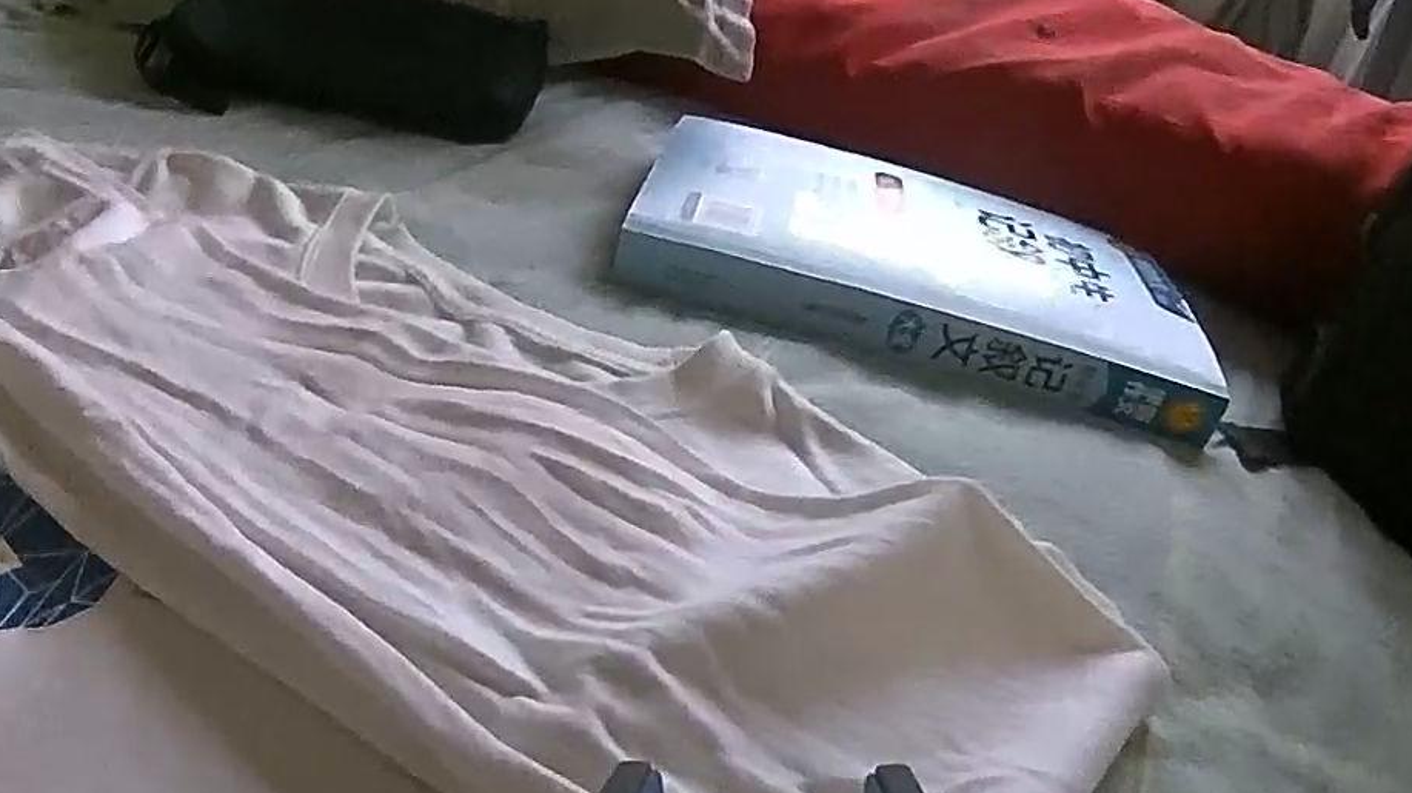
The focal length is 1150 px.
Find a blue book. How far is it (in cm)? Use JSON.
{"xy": [929, 288], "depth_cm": 45.2}
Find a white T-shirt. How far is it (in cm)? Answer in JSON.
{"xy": [436, 458], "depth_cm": 27.2}
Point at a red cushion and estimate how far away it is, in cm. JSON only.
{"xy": [1037, 73], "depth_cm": 64.5}
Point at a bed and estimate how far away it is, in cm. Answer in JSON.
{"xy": [1345, 704], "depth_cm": 33.1}
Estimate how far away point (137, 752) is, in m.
0.19
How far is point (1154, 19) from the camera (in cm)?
77.4
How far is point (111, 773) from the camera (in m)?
0.18
